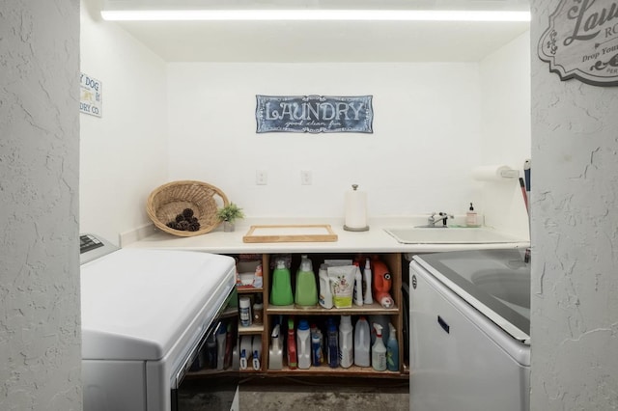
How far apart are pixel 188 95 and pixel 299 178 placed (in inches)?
37.7

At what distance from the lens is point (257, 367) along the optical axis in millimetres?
1592

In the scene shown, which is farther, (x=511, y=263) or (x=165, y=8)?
(x=165, y=8)

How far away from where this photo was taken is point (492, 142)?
76.1 inches

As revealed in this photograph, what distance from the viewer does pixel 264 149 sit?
2074mm

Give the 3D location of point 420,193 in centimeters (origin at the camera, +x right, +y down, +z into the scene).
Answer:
(79, -9, 208)

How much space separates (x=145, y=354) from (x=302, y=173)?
1.64 meters

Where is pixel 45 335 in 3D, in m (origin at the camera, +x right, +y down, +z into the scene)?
(-0.31, 0.15, 0.35)

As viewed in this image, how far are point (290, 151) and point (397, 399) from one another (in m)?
1.61

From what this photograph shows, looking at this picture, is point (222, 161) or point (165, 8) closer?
point (165, 8)

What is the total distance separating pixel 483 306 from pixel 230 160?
1763mm

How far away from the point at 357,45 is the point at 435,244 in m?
1.25

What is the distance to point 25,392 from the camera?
319 millimetres

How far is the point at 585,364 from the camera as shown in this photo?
1.14 feet

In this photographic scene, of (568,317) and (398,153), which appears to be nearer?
(568,317)

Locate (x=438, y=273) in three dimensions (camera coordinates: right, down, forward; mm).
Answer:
(426, 223, 967)

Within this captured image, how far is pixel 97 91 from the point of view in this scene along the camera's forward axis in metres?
1.40

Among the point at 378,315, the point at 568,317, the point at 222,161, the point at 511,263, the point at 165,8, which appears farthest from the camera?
the point at 222,161

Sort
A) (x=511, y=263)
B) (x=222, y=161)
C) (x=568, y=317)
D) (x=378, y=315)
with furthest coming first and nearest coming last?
(x=222, y=161)
(x=378, y=315)
(x=511, y=263)
(x=568, y=317)

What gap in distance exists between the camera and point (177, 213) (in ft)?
6.23

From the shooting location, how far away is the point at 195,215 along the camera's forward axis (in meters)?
1.95

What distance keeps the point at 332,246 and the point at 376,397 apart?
0.85m

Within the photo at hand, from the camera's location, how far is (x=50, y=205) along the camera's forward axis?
360 mm
